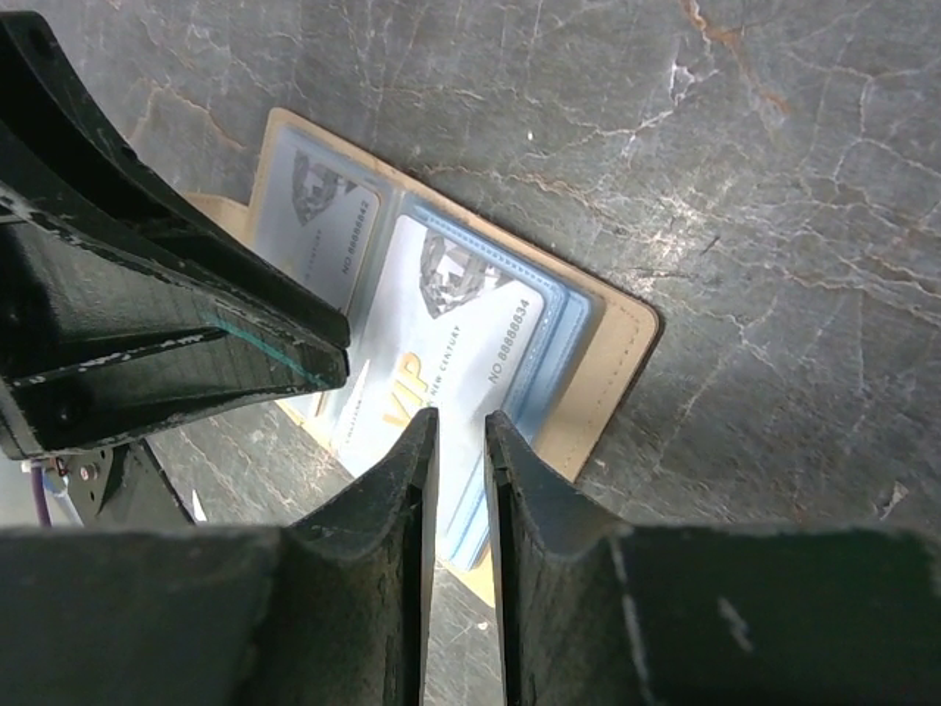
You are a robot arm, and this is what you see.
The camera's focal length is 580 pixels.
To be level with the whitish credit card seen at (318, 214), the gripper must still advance 8.9 cm.
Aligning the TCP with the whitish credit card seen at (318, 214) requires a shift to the left.
